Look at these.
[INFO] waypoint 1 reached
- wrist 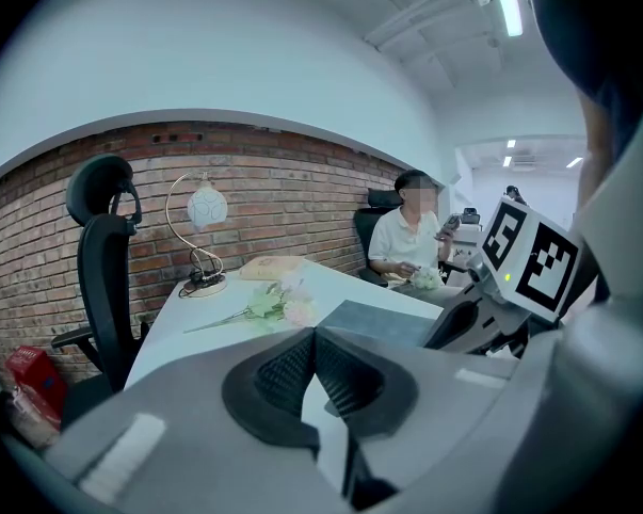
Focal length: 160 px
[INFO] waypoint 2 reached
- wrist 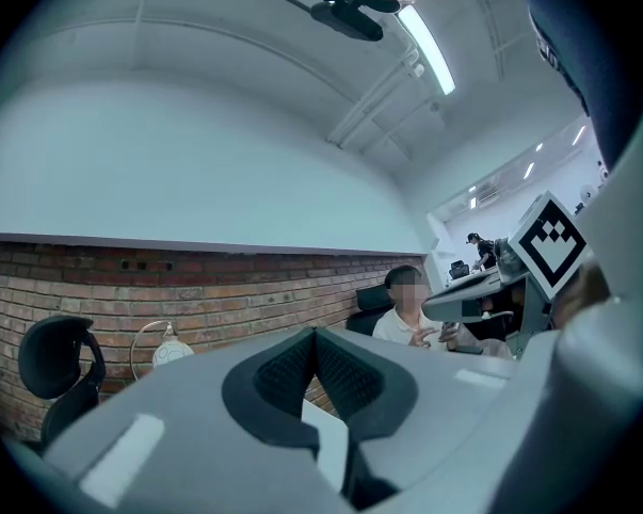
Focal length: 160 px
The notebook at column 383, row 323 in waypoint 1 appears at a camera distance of 11.9 in.
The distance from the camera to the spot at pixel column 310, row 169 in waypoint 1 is 33.3 in.
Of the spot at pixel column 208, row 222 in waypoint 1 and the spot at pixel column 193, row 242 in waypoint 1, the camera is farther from the spot at pixel column 193, row 242 in waypoint 1.
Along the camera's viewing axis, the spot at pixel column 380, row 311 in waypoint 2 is 39.6 in out.
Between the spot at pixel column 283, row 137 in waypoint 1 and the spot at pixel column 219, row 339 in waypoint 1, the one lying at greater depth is the spot at pixel column 283, row 137 in waypoint 1.
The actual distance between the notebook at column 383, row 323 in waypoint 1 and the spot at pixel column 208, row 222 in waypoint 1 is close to 21.7 in.
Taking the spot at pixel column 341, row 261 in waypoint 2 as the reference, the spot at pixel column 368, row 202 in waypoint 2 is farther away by 15.8 in.
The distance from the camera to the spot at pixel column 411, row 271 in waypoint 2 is 32.6 in.
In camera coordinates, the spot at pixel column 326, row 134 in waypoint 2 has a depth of 66.1 in.
